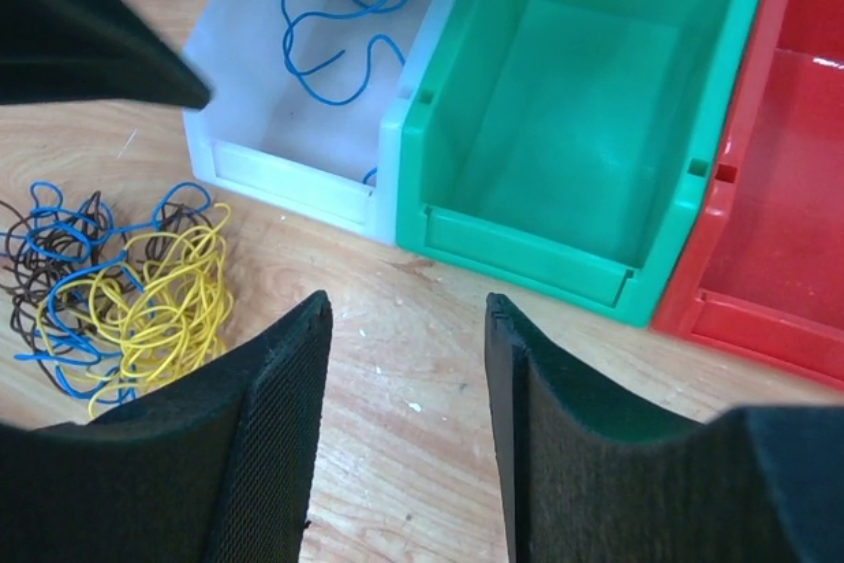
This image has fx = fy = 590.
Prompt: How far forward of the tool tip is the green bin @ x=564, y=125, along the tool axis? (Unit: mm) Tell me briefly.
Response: 166 mm more.

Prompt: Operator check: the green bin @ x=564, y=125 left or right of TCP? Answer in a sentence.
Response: The answer is right.

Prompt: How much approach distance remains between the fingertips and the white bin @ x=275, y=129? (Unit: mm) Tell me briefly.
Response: About 189 mm, forward only.

